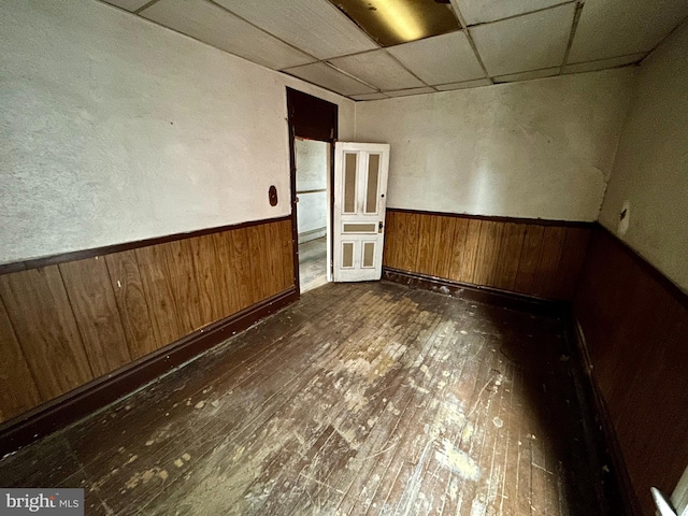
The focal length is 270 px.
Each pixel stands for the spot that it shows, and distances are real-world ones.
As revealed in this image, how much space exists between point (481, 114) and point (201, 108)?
116 inches

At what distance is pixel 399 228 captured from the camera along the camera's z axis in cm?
408

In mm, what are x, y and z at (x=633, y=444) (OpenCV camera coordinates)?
(1441, 928, 1364)

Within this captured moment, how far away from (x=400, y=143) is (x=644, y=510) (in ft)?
12.4

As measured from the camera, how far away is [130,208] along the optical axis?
1919 millimetres

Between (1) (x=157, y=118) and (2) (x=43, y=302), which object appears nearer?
(2) (x=43, y=302)

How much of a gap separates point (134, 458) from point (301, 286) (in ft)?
8.40

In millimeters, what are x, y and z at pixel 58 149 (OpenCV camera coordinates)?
(-1632, -618, 1568)

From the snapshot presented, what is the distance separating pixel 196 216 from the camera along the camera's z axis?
232 cm

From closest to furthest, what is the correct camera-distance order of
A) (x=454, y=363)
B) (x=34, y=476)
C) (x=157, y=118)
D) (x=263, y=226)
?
(x=34, y=476), (x=157, y=118), (x=454, y=363), (x=263, y=226)

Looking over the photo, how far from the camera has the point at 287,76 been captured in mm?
2859

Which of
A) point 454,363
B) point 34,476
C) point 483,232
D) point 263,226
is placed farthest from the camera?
point 483,232

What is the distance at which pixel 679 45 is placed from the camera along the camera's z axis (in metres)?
1.71

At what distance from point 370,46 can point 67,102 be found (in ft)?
6.64

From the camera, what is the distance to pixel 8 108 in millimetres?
1392

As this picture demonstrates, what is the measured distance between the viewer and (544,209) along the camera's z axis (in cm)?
307

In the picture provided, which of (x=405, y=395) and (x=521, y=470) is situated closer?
(x=521, y=470)

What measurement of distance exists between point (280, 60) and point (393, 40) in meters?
1.05

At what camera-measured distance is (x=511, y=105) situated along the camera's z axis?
304 centimetres

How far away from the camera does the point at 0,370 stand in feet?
4.96

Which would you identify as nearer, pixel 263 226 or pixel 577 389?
pixel 577 389

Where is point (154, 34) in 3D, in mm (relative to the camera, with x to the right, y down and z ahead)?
(-1288, -1515, 1862)

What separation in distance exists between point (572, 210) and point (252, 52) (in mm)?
3490
